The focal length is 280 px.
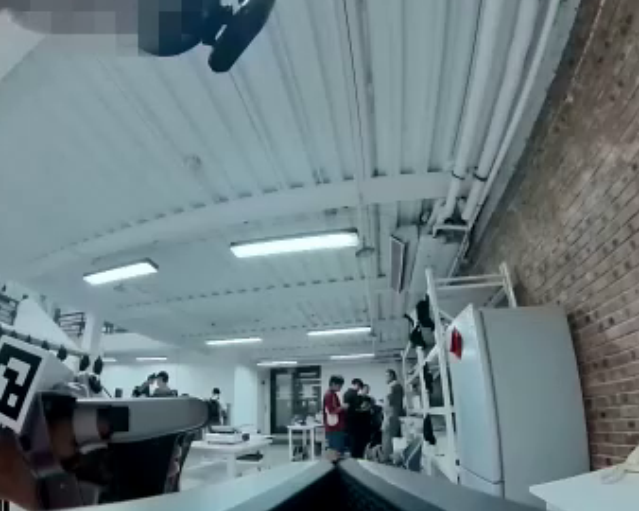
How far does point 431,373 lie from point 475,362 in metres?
0.984

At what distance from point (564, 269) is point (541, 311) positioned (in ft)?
1.042

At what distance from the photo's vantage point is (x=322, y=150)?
228.3 cm

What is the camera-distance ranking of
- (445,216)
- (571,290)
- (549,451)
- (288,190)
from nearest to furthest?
(549,451) < (571,290) < (445,216) < (288,190)

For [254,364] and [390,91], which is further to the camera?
[254,364]

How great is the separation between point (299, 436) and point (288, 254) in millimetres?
3087

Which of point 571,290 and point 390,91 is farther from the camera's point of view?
point 390,91

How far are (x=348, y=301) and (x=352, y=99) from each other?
3.212m

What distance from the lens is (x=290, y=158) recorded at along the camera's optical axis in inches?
92.29

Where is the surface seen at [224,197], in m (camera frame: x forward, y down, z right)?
(2.732, -0.566, -0.906)

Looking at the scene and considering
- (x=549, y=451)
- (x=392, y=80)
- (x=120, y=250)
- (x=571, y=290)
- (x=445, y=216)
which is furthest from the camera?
(x=120, y=250)

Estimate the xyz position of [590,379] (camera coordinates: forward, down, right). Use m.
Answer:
(0.980, 0.548, 1.368)

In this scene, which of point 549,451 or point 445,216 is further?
point 445,216

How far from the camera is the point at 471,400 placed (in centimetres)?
123.0

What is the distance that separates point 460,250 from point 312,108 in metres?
1.917

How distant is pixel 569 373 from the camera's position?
1025mm

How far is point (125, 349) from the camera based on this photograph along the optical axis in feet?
15.206

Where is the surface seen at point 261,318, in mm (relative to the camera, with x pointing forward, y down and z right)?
(4729, 1052, -992)

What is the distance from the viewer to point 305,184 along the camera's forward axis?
260.2 cm

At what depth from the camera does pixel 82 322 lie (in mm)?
4334

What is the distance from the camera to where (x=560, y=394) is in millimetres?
988

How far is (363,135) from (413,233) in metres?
1.175

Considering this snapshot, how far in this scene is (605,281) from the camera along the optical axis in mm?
957
